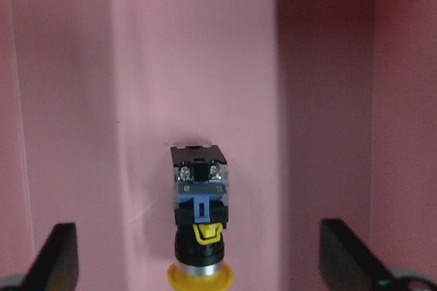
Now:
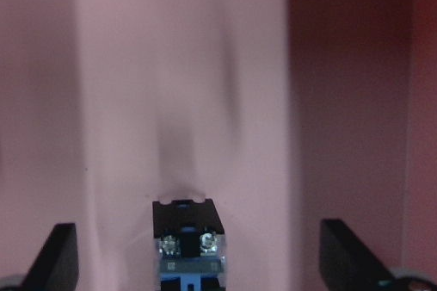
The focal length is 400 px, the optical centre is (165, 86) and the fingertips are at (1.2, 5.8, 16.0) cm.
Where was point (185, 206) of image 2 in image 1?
[196, 149]
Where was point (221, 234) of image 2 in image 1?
[224, 164]
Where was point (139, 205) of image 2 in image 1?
[160, 151]
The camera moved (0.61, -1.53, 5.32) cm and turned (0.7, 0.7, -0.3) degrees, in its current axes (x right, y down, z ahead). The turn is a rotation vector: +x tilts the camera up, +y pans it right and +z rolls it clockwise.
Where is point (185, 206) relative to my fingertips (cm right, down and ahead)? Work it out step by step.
In image 1: (196, 149)
Lens distortion: small
Corrected for the turn = (196, 149) rotated by (-0.7, -0.7, 0.3) degrees = (191, 154)
Disparity in y = 154 - 206 = -52 px
Pixels from centre = 154 - 86 = 68 px
Depth = (focal length × move down - pixels from centre × move ahead) / disparity = (400 × (-1.53) - 68 × 5.32) / (-52) = (-612 - 361.76) / (-52) = -973.76 / (-52) = 18.7 cm
Right of the camera = (x - centre x) × depth / focal length = (185 - 165) × 18.7 / 400 = 0.9 cm
Down from the camera = (y - centre y) × depth / focal length = (206 - 86) × 18.7 / 400 = 5.6 cm
From the fingertips = (right, down, depth) - fingertips = (0.9, 5.6, 18.7) - (1.2, 5.8, 16.0) = (-0.3, -0.2, 2.7) cm
Between the fingers? no
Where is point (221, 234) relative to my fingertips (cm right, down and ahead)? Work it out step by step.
In image 1: (224, 164)
Lens distortion: small
Corrected for the turn = (224, 164) rotated by (-0.7, -0.7, 0.3) degrees = (219, 169)
Disparity in y = 169 - 234 = -65 px
Pixels from centre = 169 - 86 = 83 px
Depth = (focal length × move down - pixels from centre × move ahead) / disparity = (400 × (-1.53) - 83 × 5.32) / (-65) = (-612 - 441.56) / (-65) = -1053.56 / (-65) = 16.2 cm
Right of the camera = (x - centre x) × depth / focal length = (221 - 165) × 16.2 / 400 = 2.3 cm
Down from the camera = (y - centre y) × depth / focal length = (234 - 86) × 16.2 / 400 = 6.0 cm
From the fingertips = (right, down, depth) - fingertips = (2.3, 6.0, 16.2) - (1.2, 5.8, 16.0) = (1.1, 0.2, 0.2) cm
Between the fingers? yes
